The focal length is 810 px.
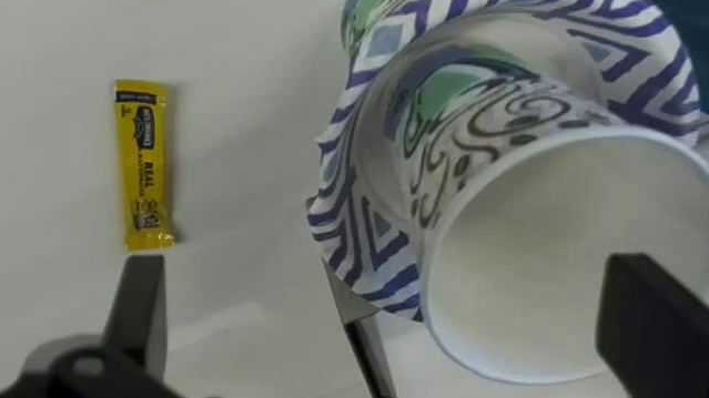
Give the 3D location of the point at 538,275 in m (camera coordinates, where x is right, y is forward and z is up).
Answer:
(0.060, 0.285, -0.025)

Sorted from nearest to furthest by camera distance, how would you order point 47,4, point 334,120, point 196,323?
point 334,120, point 47,4, point 196,323

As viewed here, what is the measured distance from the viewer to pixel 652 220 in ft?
0.892

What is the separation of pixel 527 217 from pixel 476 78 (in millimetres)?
50

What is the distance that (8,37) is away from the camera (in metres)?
0.390

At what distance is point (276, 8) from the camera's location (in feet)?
1.368

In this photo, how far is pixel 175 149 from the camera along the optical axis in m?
0.448

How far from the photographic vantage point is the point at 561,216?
11.20 inches

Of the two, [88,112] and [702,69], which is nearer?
[88,112]

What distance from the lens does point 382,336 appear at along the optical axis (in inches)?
17.08

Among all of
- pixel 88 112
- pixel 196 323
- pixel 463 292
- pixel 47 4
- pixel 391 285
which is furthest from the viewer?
pixel 196 323

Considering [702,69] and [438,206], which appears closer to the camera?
[438,206]

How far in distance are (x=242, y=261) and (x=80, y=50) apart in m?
0.169

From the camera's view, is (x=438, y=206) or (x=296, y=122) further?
(x=296, y=122)

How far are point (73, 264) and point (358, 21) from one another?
23.0 cm

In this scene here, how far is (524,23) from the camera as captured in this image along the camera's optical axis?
12.62 inches

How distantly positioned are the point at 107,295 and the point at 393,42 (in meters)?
0.295

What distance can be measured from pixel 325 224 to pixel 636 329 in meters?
0.168

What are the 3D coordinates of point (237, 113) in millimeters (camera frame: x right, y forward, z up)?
(-65, 445, 47)

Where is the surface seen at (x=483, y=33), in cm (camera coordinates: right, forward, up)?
(4.9, 32.3, 6.4)

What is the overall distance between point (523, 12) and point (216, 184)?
220 millimetres

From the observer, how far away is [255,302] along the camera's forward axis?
0.525 meters

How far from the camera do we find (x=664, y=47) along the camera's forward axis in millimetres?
304
